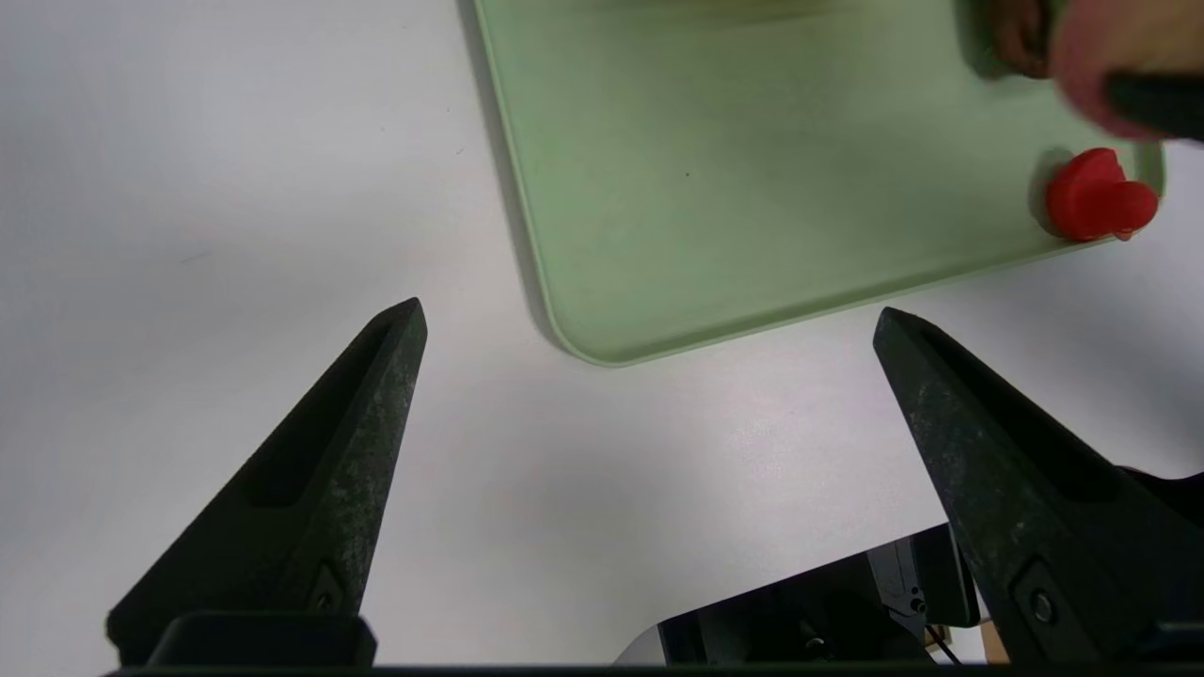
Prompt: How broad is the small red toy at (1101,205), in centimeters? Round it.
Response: 5 cm

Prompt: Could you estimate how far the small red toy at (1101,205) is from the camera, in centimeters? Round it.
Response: 33 cm

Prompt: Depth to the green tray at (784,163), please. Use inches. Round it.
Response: 13 in

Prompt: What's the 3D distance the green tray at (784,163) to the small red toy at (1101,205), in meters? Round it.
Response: 0.18 m

